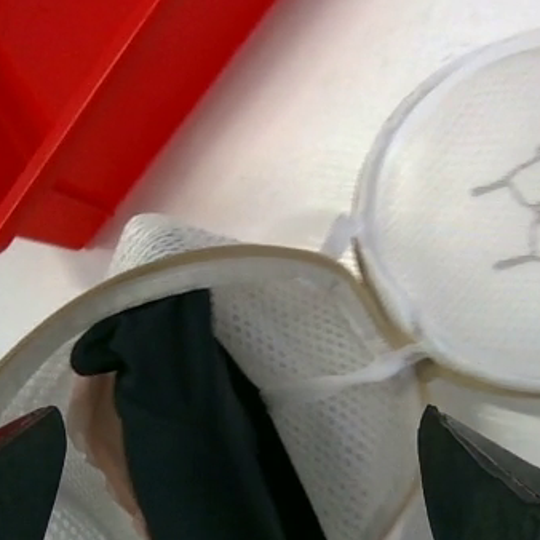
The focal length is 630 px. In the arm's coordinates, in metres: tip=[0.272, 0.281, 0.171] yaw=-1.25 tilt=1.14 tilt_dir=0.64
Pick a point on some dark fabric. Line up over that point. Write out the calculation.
Dark fabric: at (232, 520)
Spot straight below the gripper: (409, 436)
Error right in the picture ~ -0.026 m
Error up in the picture ~ -0.026 m
Picture right, in the arm's axes = (cos(yaw), sin(yaw)) = (cos(-1.25), sin(-1.25)) = (0.315, -0.949)
Picture up, in the arm's axes = (-sin(yaw), cos(yaw)) = (0.949, 0.315)
Move = error right * picture right + error up * picture up = -0.026 * (0.315, -0.949) + (-0.026) * (0.949, 0.315) = (-0.033, 0.016) m
Target = tip + move = (0.272, 0.281) + (-0.033, 0.016) = (0.239, 0.297) m
Length of the move = sqrt((-0.033)**2 + 0.016**2) = 0.037 m
Lined up before moving (within 0.02 m)? 0.037 >= 0.02, so no
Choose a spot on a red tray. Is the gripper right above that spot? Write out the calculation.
Red tray: at (47, 80)
Spot straight below the gripper: (409, 436)
Error right in the picture ~ -0.298 m
Error up in the picture ~ 0.278 m
Picture right, in the arm's axes = (cos(yaw), sin(yaw)) = (cos(-1.25), sin(-1.25)) = (0.315, -0.949)
Picture up, in the arm's axes = (-sin(yaw), cos(yaw)) = (0.949, 0.315)
Move = error right * picture right + error up * picture up = -0.298 * (0.315, -0.949) + 0.278 * (0.949, 0.315) = (0.170, 0.370) m
Target = tip + move = (0.272, 0.281) + (0.170, 0.370) = (0.442, 0.651) m
Length of the move = sqrt(0.170**2 + 0.370**2) = 0.407 m
Lined up (within 0.02 m)? 0.407 >= 0.02, so no
